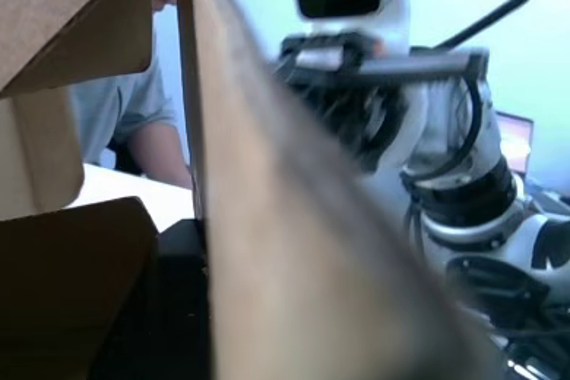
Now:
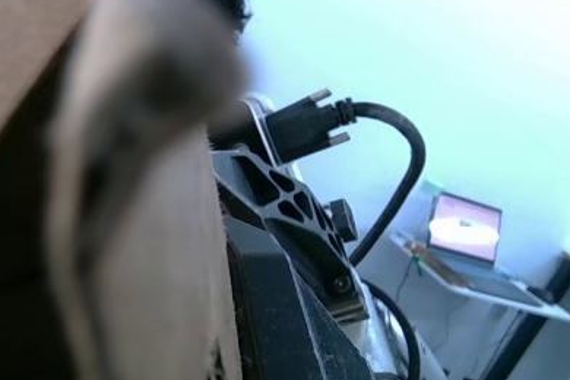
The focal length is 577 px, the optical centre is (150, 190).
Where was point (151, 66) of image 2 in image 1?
moved
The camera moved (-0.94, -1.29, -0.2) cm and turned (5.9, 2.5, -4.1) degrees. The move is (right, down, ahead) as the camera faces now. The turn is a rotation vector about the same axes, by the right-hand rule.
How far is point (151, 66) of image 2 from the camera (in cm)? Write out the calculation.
In image 1: it moved, so can't triangulate
Depth ≈ 5.4 cm
